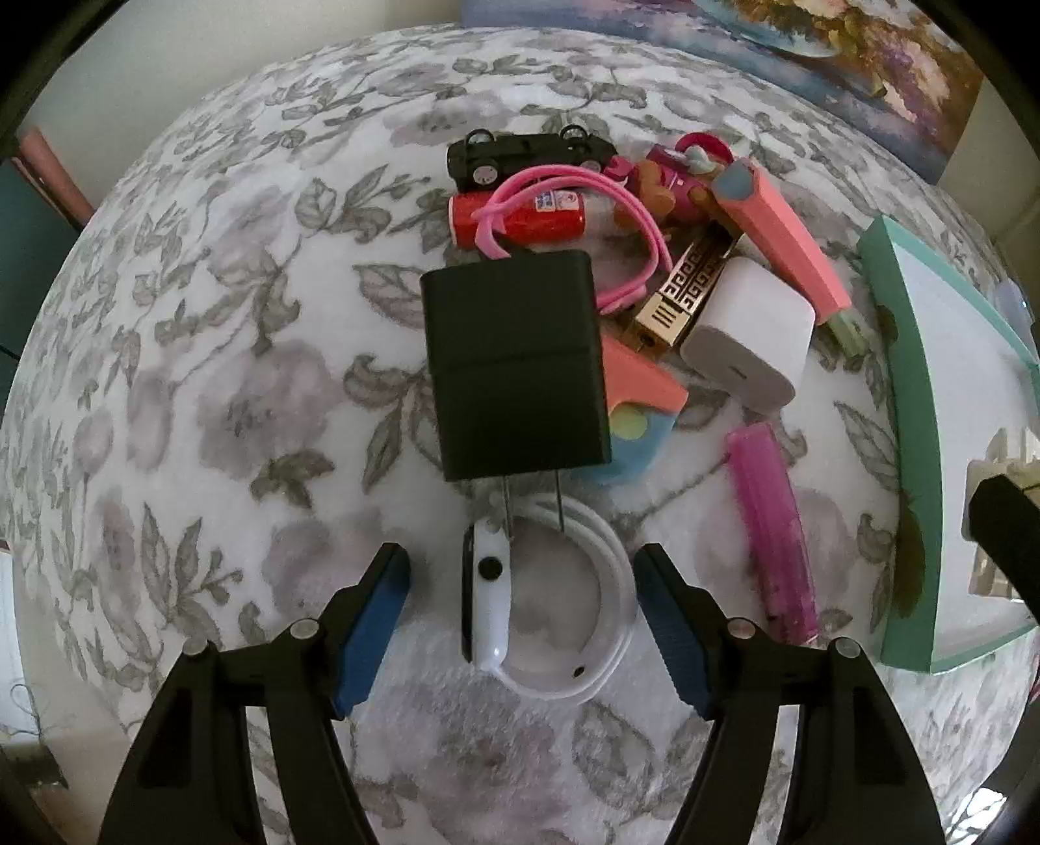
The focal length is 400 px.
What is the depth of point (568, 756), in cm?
10.2
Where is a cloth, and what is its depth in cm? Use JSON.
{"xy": [218, 432], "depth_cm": 13.4}
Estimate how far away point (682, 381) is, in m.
0.13
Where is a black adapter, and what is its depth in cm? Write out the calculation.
Location: (514, 350)
Edge pixels: (431, 375), (601, 353)
Size in pixels = √((601 - 431)² + (375 - 353)²) = 171 px
Actual size ≈ 3.8 cm
Depth = focal length · actual size / size in pixels = 400 · 3.8 / 171 = 8.9 cm
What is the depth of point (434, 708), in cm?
10.8
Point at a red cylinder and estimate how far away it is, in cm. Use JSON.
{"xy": [554, 215], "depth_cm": 13.6}
